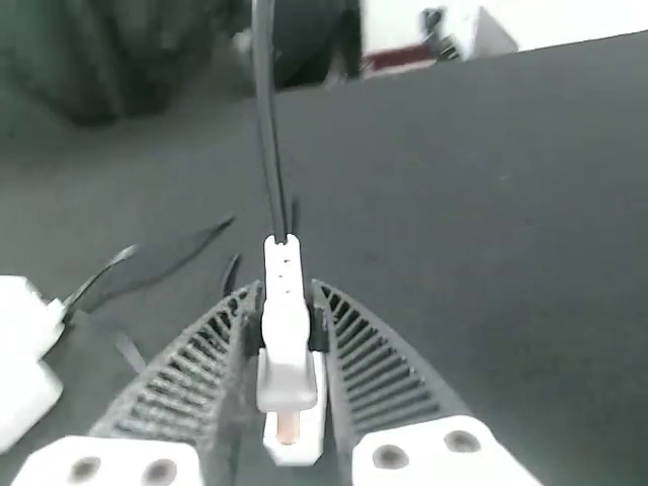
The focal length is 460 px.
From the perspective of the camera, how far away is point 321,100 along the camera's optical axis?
0.410 meters

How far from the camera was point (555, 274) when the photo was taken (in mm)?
256

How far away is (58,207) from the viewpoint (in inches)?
14.74

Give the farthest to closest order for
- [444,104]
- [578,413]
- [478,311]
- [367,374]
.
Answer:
[444,104]
[478,311]
[578,413]
[367,374]

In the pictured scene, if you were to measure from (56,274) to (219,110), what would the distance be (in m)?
0.201

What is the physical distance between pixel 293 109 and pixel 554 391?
297mm

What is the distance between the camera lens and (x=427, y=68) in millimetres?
416

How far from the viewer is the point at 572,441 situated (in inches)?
7.89

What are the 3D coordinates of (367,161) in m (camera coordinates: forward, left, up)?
(0.345, -0.036, 0.056)

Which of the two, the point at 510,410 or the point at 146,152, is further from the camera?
the point at 146,152

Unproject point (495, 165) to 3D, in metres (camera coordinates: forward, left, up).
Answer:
(0.319, -0.122, 0.049)

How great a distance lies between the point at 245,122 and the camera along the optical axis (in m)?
0.407

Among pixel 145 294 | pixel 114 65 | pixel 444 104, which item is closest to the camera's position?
pixel 145 294

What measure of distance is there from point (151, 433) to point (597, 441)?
0.198 m

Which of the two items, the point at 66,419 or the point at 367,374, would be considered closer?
the point at 367,374

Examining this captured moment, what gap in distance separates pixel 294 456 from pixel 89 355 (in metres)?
0.143

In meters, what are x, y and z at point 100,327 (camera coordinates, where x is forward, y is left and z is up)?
(0.286, 0.135, -0.057)

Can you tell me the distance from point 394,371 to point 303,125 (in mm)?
321

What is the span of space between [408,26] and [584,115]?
1250 mm

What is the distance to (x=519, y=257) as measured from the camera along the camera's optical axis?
267mm

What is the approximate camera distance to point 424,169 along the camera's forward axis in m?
0.329

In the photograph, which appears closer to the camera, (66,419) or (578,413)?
(578,413)

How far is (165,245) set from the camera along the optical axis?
0.323 m
